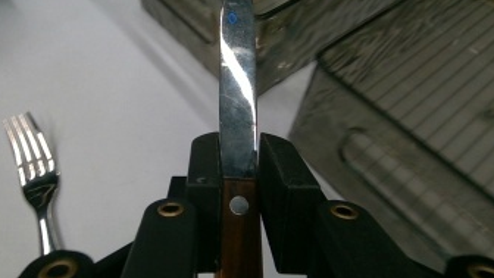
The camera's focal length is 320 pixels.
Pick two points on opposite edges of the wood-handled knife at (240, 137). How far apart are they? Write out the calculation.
Physical span ≈ 1.1 cm
Endpoints: (219, 137), (258, 137)
Apparent span = 258 − 219 = 39 px
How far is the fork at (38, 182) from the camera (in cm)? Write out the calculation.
Physical span ≈ 2.4 cm
Endpoints: (23, 187), (59, 177)
Apparent span = √((59 − 23)² + (187 − 177)²) = 37 px
Distance from the camera = focal length × physical span ÷ apparent span = 320 × 2.4 ÷ 37 = 20.8 cm
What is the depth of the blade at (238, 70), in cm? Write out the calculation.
Physical span ≈ 1.1 cm
Endpoints: (221, 70), (255, 70)
Apparent span = 255 − 221 = 34 px
Distance from the camera = focal length × physical span ÷ apparent span = 320 × 1.1 ÷ 34 = 10.4 cm
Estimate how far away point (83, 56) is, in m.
0.265
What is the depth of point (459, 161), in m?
0.203
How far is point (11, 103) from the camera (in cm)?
24.2
